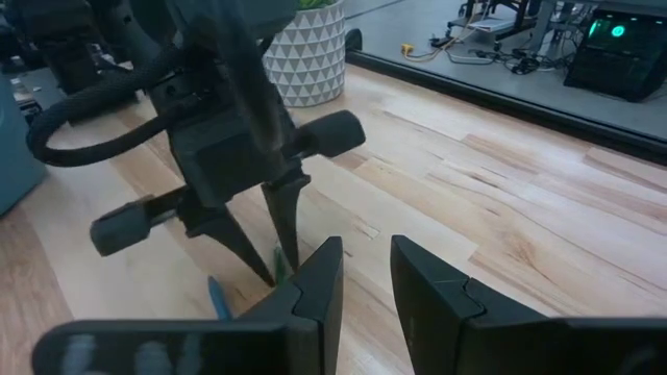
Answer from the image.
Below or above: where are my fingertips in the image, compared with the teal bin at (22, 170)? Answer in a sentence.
In the image, the fingertips are below the teal bin at (22, 170).
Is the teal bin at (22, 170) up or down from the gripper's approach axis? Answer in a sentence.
In the tool frame, the vertical direction toward the teal bin at (22, 170) is down.
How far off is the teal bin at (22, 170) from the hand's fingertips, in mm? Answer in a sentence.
From the end effector fingertips to the teal bin at (22, 170) it is 407 millimeters.
